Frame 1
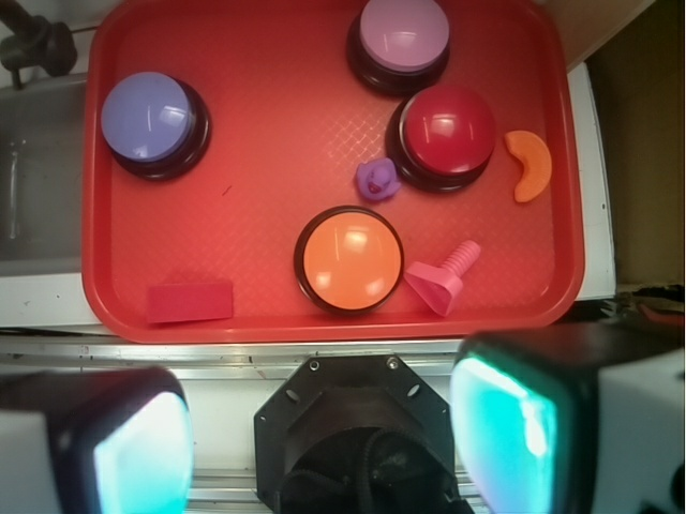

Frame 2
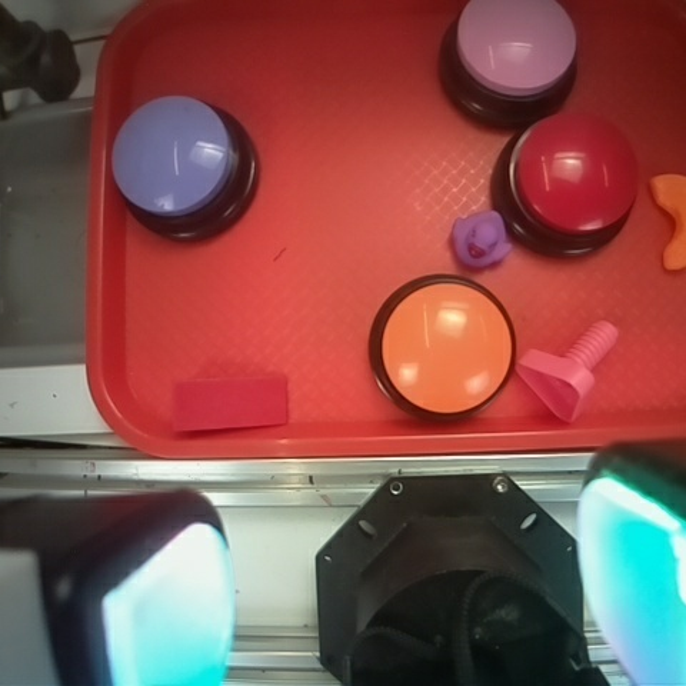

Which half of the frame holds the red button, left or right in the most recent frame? right
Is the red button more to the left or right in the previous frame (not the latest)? right
